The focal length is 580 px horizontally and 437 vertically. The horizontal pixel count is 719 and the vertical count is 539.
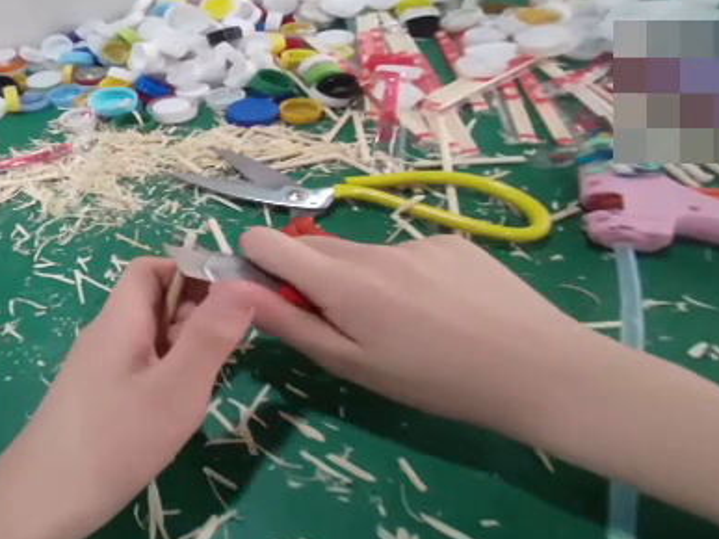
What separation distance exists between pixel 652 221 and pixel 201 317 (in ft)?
0.83

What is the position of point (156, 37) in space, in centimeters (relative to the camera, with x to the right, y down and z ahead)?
(-15.3, -25.6, 44.7)

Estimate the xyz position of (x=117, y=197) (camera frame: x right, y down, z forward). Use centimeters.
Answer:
(-15.0, -5.7, 36.7)

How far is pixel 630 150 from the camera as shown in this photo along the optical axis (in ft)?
2.24

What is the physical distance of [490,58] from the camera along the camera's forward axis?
0.49 m

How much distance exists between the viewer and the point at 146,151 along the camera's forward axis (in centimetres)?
40.1

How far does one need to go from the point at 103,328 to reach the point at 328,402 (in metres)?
0.12

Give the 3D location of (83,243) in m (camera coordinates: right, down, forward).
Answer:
(-0.159, -0.014, 0.337)

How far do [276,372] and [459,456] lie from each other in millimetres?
76

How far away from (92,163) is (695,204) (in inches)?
13.00

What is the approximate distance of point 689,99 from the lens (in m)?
0.65

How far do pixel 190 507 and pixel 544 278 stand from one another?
224 millimetres

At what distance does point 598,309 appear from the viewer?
35.8 centimetres

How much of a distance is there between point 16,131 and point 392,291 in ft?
1.16

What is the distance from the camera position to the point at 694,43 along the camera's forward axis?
634mm

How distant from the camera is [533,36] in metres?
0.52

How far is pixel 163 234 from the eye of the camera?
352 millimetres

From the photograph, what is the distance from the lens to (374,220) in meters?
0.38
